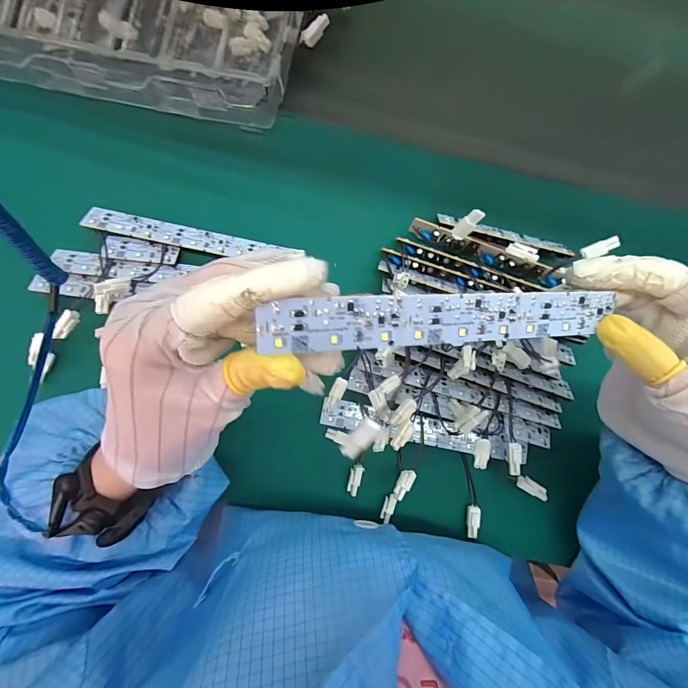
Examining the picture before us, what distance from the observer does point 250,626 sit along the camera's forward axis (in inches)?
7.37

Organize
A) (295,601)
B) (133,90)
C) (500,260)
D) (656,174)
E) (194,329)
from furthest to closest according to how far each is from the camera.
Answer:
(656,174)
(500,260)
(133,90)
(295,601)
(194,329)

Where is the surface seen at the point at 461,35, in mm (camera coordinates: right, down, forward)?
(146, -384, 438)

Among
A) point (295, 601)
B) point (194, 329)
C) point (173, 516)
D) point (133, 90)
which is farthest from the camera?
point (133, 90)

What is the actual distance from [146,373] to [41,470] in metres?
0.152

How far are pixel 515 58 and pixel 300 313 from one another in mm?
479

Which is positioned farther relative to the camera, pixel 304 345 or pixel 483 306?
pixel 483 306

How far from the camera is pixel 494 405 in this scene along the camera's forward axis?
0.323m

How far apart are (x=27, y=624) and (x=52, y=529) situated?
0.286 ft

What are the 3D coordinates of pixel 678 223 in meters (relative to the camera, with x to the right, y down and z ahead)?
(0.525, -0.189, 0.557)

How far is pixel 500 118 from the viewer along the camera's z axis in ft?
1.496

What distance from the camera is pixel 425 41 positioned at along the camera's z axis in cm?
45.6

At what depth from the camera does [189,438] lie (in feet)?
0.543

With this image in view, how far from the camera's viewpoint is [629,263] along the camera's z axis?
0.187m

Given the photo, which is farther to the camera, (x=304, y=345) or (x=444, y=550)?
(x=444, y=550)

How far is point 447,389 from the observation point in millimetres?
324

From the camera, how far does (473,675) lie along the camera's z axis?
0.174m

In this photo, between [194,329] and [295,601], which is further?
[295,601]

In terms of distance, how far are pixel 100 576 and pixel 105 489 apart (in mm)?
87

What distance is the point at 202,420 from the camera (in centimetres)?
15.9

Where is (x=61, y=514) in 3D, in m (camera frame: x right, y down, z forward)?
(-0.158, 0.095, 0.204)

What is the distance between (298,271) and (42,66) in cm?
31.7

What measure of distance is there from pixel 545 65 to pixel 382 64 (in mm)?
203
